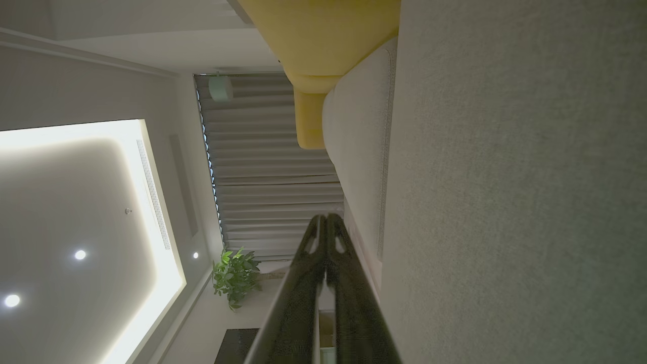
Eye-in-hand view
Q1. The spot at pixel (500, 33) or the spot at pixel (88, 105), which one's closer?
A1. spot at pixel (500, 33)

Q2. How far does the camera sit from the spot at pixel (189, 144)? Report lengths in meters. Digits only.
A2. 3.53

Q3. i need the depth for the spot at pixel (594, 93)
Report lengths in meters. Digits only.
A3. 0.10

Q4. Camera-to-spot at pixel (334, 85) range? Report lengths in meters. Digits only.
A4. 1.73

